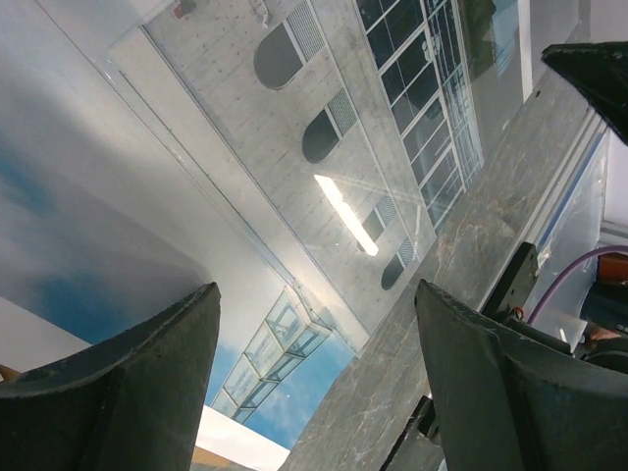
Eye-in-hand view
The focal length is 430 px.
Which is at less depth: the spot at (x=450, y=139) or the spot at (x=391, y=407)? The spot at (x=450, y=139)
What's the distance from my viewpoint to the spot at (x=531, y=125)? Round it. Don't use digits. Thirteen inches
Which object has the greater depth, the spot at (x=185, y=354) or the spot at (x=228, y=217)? The spot at (x=228, y=217)
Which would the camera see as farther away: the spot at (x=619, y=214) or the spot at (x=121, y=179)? The spot at (x=619, y=214)
